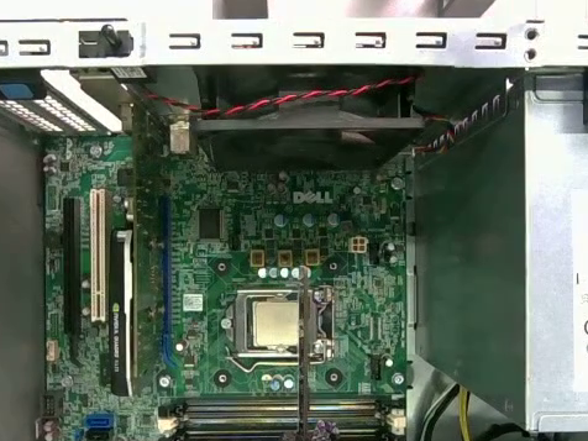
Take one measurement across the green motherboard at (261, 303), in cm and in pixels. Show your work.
Actual size ≈ 24.3 cm
Edge pixels: (46, 303), (405, 303)
Size in the image = 405 − 46 = 359 px
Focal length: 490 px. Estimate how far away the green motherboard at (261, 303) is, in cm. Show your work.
Depth = focal length × actual size ÷ size in the image = 490 × 24.3 ÷ 359 = 33.2 cm
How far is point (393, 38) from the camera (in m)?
0.17
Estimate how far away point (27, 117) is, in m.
0.29
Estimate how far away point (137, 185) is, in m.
0.26
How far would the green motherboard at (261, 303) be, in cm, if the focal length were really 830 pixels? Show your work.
Depth = focal length × actual size ÷ size in the image = 830 × 24.3 ÷ 359 = 56.2 cm
